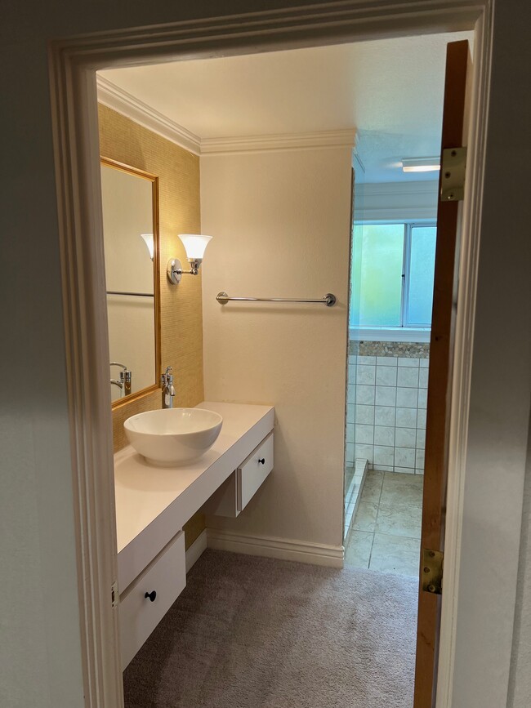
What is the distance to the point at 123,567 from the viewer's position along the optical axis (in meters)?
1.43

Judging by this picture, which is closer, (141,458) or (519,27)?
(519,27)

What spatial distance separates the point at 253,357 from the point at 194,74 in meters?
1.49

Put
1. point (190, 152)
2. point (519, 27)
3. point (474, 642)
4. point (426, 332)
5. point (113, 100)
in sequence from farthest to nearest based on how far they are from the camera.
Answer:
point (426, 332), point (190, 152), point (113, 100), point (474, 642), point (519, 27)

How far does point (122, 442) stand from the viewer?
87.1 inches

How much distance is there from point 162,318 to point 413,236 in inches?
101

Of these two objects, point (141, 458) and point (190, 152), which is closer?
point (141, 458)

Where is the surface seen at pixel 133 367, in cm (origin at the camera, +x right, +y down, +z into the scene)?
(-57, 6, 224)

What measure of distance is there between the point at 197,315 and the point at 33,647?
1.98m

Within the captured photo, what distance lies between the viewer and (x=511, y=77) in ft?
2.35

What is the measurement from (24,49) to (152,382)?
5.40ft

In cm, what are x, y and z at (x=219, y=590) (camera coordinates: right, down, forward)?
(-24, 121, 268)

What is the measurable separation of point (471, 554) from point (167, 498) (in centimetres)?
114

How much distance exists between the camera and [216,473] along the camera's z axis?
2125mm

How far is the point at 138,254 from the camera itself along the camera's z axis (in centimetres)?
224

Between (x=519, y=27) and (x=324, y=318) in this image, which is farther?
(x=324, y=318)

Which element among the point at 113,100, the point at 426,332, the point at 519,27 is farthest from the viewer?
the point at 426,332

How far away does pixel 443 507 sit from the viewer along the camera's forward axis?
0.99 m

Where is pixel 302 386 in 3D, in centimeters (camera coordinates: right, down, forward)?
(20, 18, 286)

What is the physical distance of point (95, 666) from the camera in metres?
1.08

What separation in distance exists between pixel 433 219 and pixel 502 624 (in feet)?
11.8

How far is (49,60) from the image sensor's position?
0.90 m

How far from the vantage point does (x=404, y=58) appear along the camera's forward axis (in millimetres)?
1704
